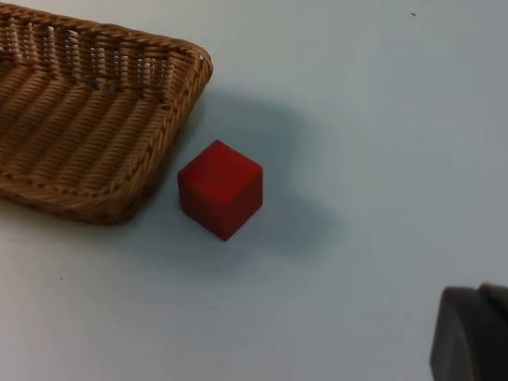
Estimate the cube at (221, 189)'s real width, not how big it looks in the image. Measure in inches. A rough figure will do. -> 3
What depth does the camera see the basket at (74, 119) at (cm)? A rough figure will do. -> 54
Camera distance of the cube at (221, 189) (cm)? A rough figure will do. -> 43
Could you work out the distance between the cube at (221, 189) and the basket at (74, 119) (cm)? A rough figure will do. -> 19
